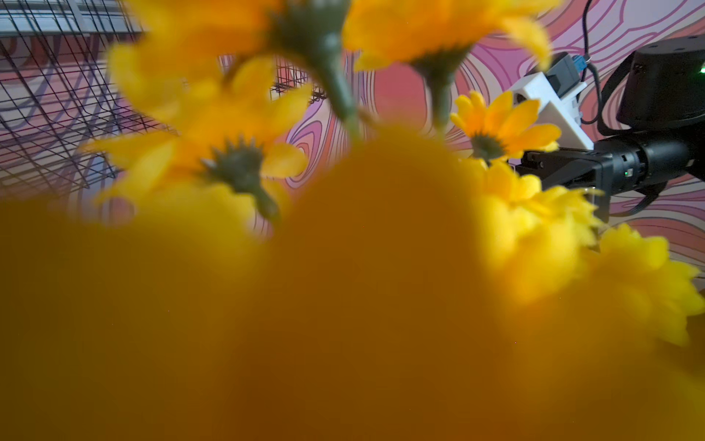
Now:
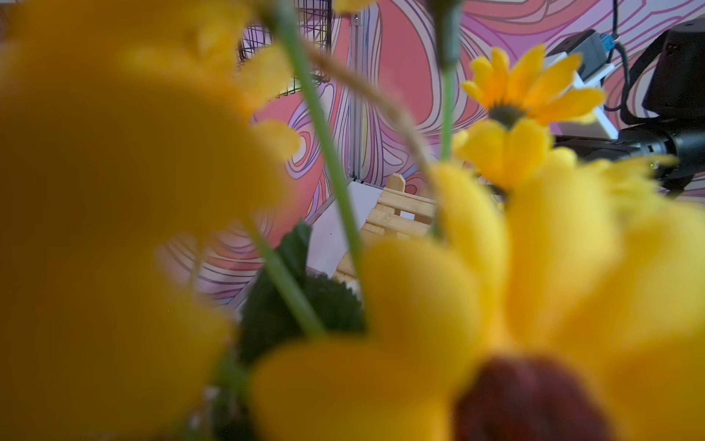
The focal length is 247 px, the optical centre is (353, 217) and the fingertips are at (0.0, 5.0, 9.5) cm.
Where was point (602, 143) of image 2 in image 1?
[579, 154]
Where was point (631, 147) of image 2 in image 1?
[603, 157]
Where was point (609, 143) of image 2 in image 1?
[585, 153]
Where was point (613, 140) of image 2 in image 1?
[589, 151]
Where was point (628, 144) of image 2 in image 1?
[602, 155]
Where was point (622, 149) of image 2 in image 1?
[596, 159]
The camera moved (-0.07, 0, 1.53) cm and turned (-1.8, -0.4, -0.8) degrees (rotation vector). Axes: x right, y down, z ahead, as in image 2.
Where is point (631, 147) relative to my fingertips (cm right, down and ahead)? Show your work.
In image 1: (603, 157)
Lens distortion: small
Without the rotation = (603, 157) rotated by (1.8, 0.4, 0.8) degrees = (609, 152)
Parallax in x = 609 − 631 = -22 px
Pixels from centre = 609 − 353 = 256 px
Depth = (focal length × move right − pixels from centre × move ahead) / parallax = (247 × (-0.07) − 256 × 1.53) / (-22) = (-17.29 − 391.68) / (-22) = -408.97 / (-22) = 18.6 cm
Right of the camera ≈ 21.0 cm
Down from the camera ≈ -5.0 cm
Offset = (right, down, depth) − fingertips = (21.0, -5.0, 18.6) − (0.0, 5.0, 9.5) = (21.0, -10.0, 9.1) cm
Between the fingers? no
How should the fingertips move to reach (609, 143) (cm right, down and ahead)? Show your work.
In image 1: (585, 153)
Lens distortion: small
Without the rotation = (585, 153) rotated by (1.8, 0.4, 0.8) degrees = (591, 148)
Parallax in x = 591 − 609 = -18 px
Pixels from centre = 591 − 353 = 238 px
Depth = (focal length × move right − pixels from centre × move ahead) / parallax = (247 × (-0.07) − 238 × 1.53) / (-18) = (-17.29 − 364.14) / (-18) = -381.43 / (-18) = 21.2 cm
Right of the camera ≈ 22.0 cm
Down from the camera ≈ -6.0 cm
Offset = (right, down, depth) − fingertips = (22.0, -6.0, 21.2) − (0.0, 5.0, 9.5) = (22.0, -11.0, 11.7) cm
Between the fingers? no
